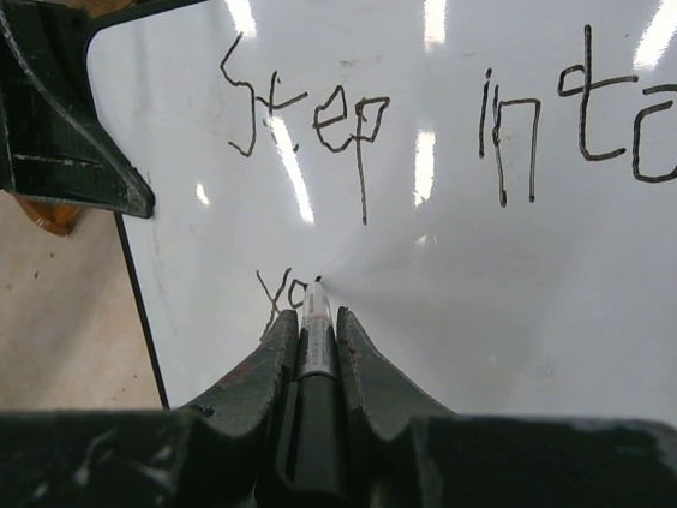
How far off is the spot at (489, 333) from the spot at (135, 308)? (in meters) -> About 0.35 m, straight-line.
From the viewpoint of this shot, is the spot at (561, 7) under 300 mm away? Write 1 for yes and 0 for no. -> 1
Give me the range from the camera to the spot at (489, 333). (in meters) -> Depth: 0.19 m.
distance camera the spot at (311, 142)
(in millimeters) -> Around 205 mm.
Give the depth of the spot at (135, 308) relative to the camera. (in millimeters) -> It's about 436 mm away.
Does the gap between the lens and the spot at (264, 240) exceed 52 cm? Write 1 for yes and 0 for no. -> 0
